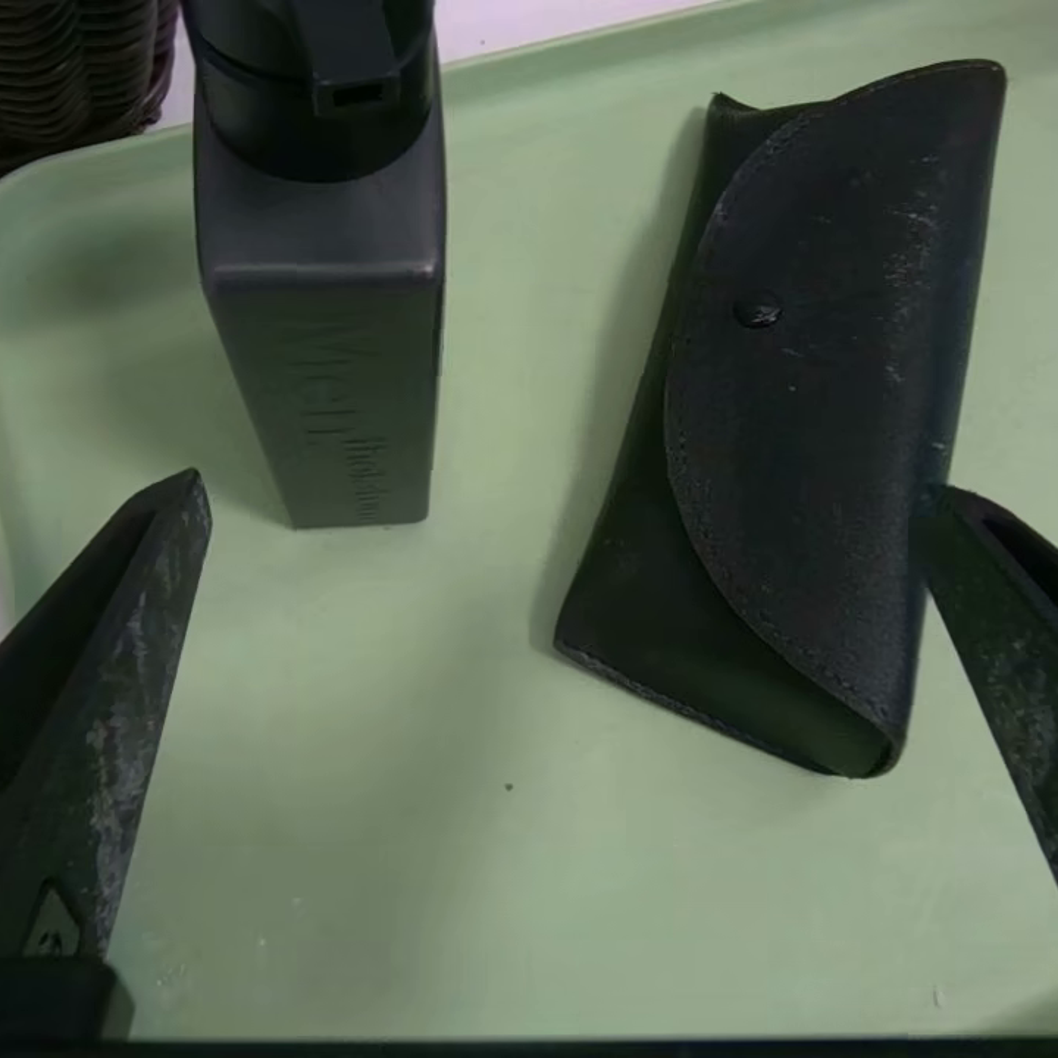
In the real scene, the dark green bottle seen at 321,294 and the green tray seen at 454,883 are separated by 5.0 inches, point to point.
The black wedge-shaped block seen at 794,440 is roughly 2.6 inches across.
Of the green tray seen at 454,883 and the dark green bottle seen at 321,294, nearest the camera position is the dark green bottle.
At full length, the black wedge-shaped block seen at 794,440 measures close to 6.0 inches.
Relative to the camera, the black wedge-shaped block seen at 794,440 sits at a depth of 7.6 inches.
